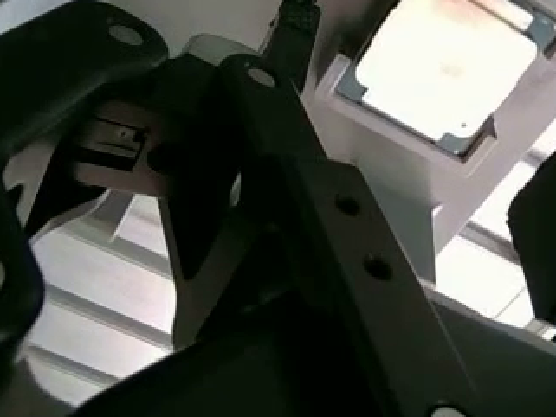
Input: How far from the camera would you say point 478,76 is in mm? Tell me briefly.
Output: In camera coordinates, point 478,76 has a depth of 194 millimeters.
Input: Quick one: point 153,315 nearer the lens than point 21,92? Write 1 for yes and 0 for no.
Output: 0
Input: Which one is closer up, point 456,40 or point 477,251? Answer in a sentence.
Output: Weighing point 456,40 against point 477,251 for camera distance, the nearer is point 456,40.
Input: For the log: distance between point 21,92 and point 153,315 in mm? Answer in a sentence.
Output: Measured in 3D, the distance from point 21,92 to point 153,315 is 227 millimeters.
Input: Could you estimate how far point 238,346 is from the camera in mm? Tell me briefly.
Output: Point 238,346 sits 73 millimeters from the camera.
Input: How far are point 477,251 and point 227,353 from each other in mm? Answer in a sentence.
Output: The actual distance between point 477,251 and point 227,353 is close to 208 millimeters.
